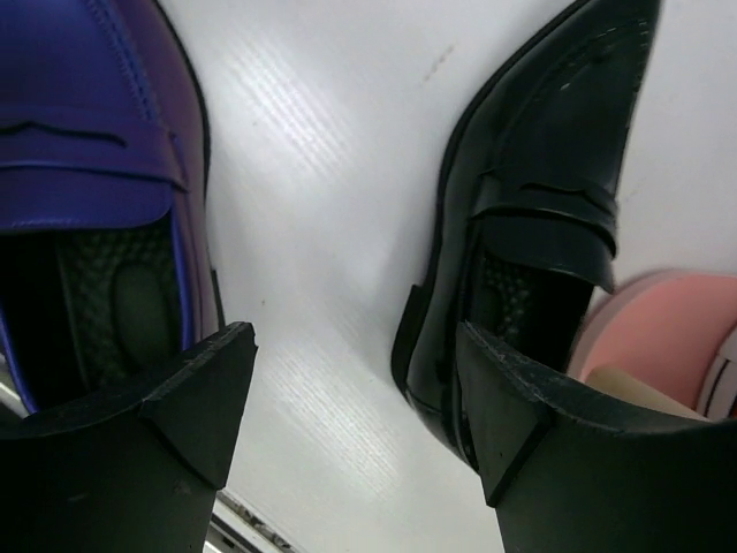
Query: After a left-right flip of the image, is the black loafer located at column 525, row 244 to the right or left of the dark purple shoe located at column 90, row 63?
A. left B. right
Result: A
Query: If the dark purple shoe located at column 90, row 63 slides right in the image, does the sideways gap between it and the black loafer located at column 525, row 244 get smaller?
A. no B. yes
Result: B
